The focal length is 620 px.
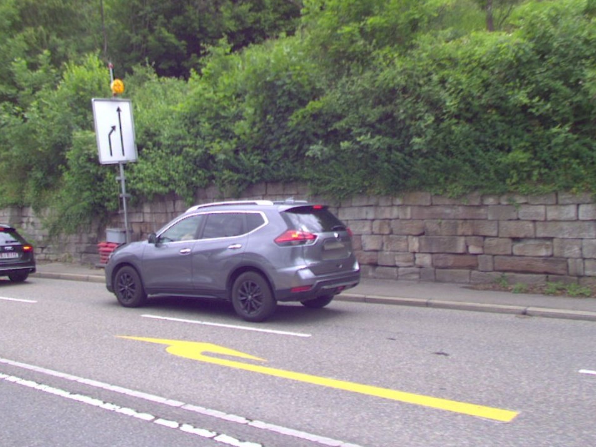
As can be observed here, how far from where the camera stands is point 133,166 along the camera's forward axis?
18.8m

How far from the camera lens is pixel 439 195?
11.7 metres

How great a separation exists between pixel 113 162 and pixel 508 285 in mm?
9720

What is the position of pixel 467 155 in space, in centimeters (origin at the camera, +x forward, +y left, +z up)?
(1138, -291, 115)

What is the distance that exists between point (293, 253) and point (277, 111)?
577 cm

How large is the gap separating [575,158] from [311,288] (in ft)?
16.4

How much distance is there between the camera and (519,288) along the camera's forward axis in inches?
417

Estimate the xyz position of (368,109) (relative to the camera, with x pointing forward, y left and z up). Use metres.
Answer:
(12.35, -1.32, 2.13)

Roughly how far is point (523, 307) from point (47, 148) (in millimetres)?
15058

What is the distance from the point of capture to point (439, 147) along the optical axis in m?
11.7

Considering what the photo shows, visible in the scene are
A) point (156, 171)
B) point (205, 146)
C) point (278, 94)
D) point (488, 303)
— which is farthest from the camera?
point (156, 171)

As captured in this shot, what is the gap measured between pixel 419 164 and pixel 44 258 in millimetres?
12612

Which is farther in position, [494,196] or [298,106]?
[298,106]

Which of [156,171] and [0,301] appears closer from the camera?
[0,301]

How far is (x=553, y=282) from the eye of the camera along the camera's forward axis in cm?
1083

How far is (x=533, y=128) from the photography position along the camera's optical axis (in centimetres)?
1107

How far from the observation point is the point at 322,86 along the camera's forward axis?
12.2 meters

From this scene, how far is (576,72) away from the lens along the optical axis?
1053 cm

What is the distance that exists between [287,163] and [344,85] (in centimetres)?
192

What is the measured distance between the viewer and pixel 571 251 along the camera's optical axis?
419 inches

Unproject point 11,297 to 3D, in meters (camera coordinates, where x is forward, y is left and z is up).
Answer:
(12.15, 5.85, -1.47)

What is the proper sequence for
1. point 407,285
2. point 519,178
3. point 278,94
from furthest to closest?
point 278,94 > point 407,285 > point 519,178
